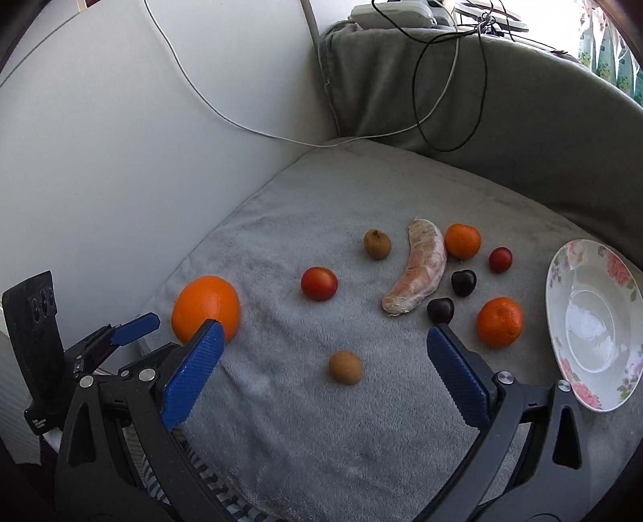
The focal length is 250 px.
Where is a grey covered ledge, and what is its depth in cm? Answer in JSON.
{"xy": [502, 100], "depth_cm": 19.6}
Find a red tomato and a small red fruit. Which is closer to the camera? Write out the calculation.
Red tomato: at (319, 283), depth ≈ 21.7 cm
Small red fruit: at (500, 260), depth ≈ 19.0 cm
Compare the depths: 19.0 < 21.7
Closer to the camera: small red fruit
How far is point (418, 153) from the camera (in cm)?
35.2
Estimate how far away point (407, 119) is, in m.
0.323
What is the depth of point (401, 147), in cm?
36.5
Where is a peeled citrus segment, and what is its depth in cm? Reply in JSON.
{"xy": [420, 277], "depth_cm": 20.0}
